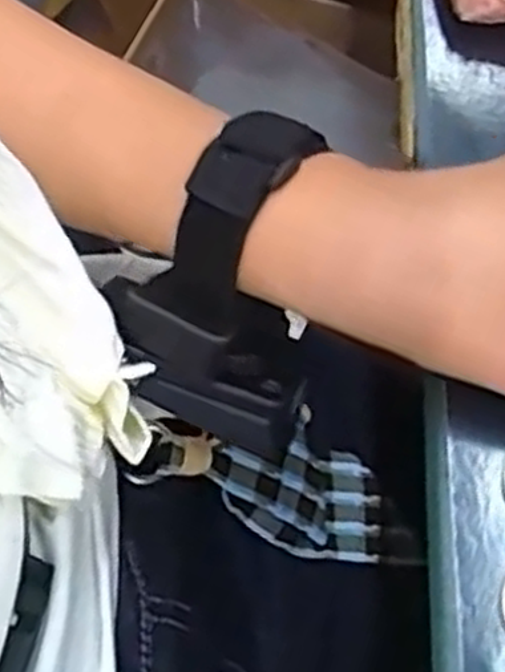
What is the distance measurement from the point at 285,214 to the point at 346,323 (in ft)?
0.105

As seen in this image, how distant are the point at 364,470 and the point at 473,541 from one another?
164 mm

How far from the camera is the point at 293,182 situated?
9.63 inches

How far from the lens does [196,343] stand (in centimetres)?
25.8

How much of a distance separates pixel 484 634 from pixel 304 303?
0.090 meters

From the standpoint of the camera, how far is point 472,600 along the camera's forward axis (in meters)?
0.243

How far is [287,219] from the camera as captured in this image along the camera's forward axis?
0.241 m

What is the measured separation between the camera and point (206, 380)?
0.262 metres

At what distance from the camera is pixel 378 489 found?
41.2 cm

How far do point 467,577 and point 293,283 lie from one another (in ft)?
0.277

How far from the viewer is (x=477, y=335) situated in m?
0.225

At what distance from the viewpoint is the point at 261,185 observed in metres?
0.245

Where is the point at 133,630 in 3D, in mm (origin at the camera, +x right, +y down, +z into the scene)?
(-36, 88, 311)

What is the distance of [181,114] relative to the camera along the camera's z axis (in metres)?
0.268

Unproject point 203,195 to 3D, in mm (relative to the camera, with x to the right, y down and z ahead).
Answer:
(-13, -38, 246)

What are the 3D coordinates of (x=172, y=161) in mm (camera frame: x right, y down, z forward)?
(-22, -49, 256)
